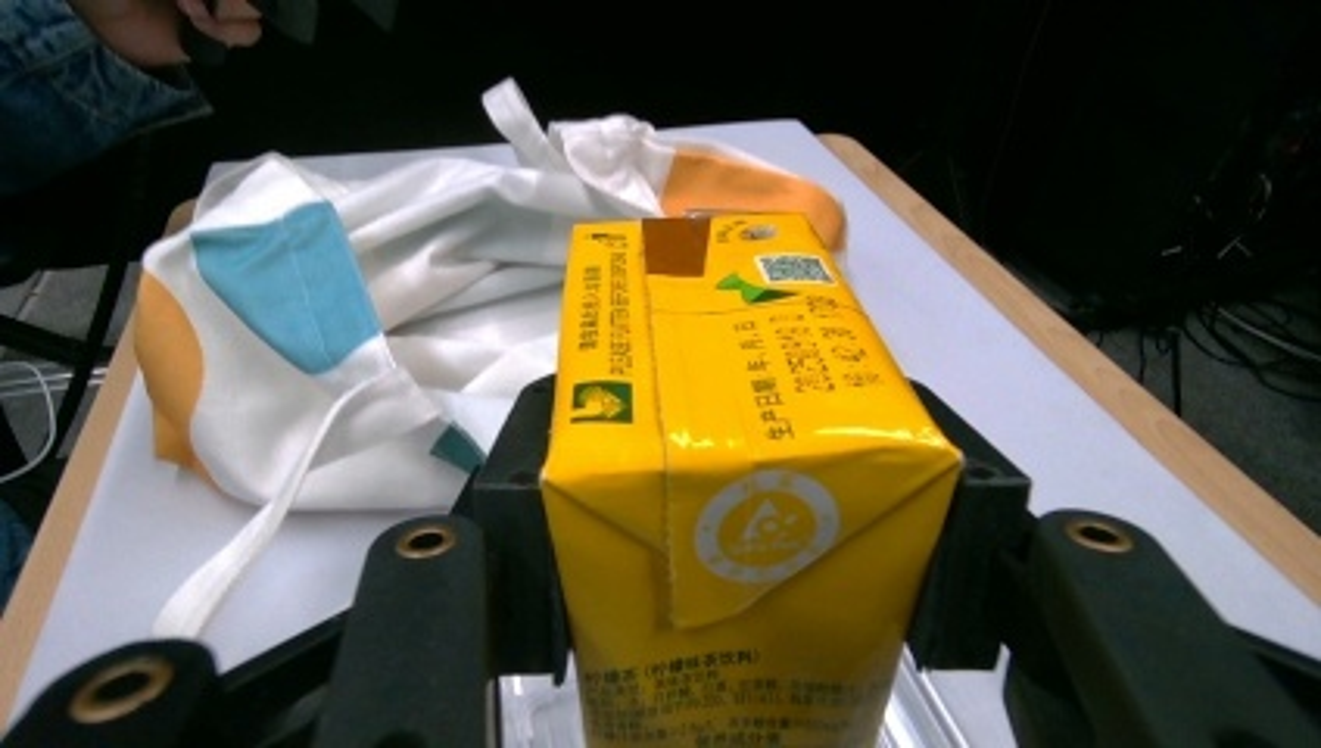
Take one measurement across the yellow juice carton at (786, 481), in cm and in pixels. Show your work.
Real size: about 4.1 cm
Opposite edges: (543, 481), (954, 481)
Apparent size = 954 - 543 = 411 px
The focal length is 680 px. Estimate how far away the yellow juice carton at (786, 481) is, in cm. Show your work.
Depth = focal length * real size / apparent size = 680 * 4.1 / 411 = 6.8 cm
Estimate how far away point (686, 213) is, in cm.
37.5
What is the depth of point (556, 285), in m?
0.427
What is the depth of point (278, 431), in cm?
29.0
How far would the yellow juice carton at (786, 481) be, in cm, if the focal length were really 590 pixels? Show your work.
Depth = focal length * real size / apparent size = 590 * 4.1 / 411 = 5.9 cm
